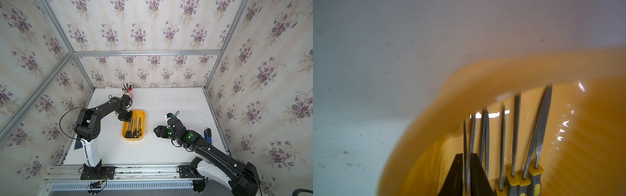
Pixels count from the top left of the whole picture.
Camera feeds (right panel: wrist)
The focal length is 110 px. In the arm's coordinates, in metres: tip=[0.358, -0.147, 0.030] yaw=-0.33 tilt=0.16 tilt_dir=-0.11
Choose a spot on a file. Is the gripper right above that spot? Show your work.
File: at (465, 136)
Going straight down, the gripper lands at: (464, 141)
Gap right in the image: about 0.001 m
Gap up in the image: about 0.006 m
Image right, in the arm's axes = (cos(yaw), sin(yaw)) = (cos(-0.33), sin(-0.33)) = (0.946, -0.324)
Image up, in the arm's axes = (-sin(yaw), cos(yaw)) = (0.324, 0.946)
Move = gap right * image right + gap up * image up = 0.001 * (0.946, -0.324) + 0.006 * (0.324, 0.946) = (0.003, 0.005) m
New position = tip + move = (0.358, -0.147) + (0.003, 0.005) = (0.361, -0.142) m
Distance to move = sqrt(0.003^2 + 0.005^2) = 0.006 m
Lined up (within 0.02 m)? 0.006 < 0.02, so yes
